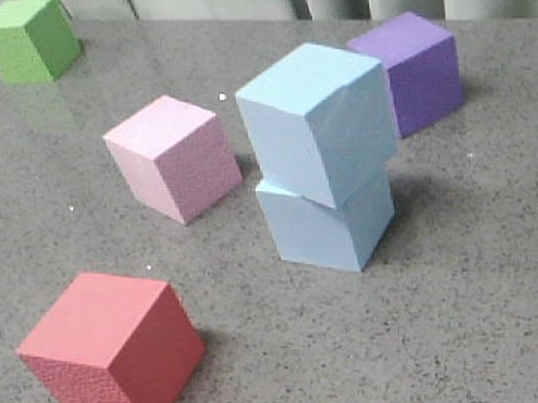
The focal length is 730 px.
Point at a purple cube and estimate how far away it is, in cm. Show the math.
Position in the image: (416, 51)
Opposite edges: (389, 22), (443, 115)
Apparent span = sqrt((443 - 389)^2 + (115 - 22)^2) = 108 px
True span: about 8.0 cm
Depth = focal length * true span / apparent span = 730 * 8.0 / 108 = 54.1 cm
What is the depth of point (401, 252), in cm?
47.4
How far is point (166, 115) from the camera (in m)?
0.532
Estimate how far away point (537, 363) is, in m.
0.394
